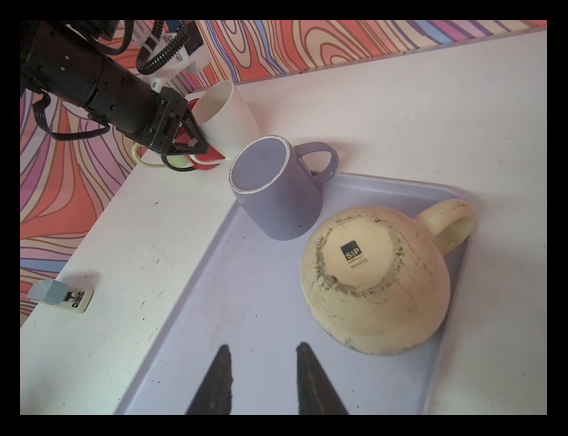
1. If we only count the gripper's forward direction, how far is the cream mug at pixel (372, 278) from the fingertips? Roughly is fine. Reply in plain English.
6 cm more.
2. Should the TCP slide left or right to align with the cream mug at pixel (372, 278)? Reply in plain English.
Right, as far as I can tell.
